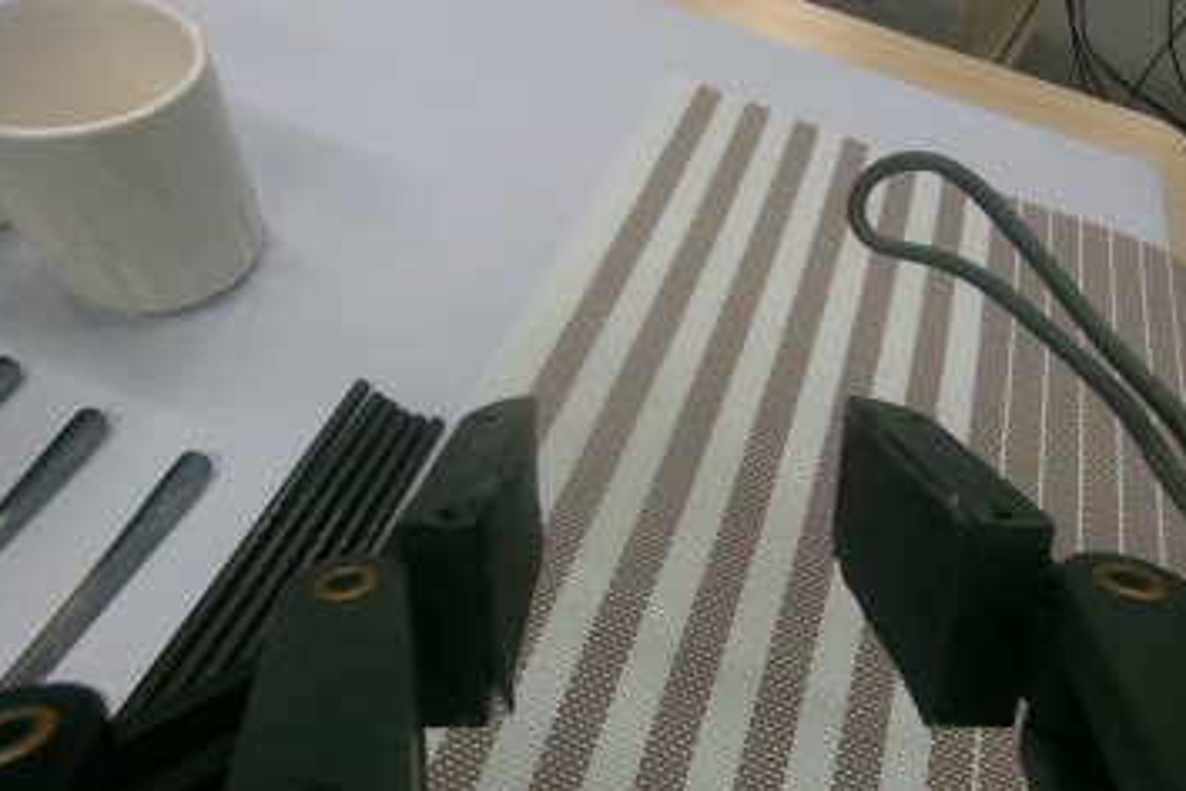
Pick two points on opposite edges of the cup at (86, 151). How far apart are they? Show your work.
Actual size: about 6.3 cm
Endpoints: (8, 213), (206, 58)
Size in pixels = sqrt((206 - 8)^2 + (213 - 58)^2) = 251 px
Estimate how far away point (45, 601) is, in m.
0.173
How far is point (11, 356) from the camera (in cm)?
20.6
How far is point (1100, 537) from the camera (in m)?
0.223
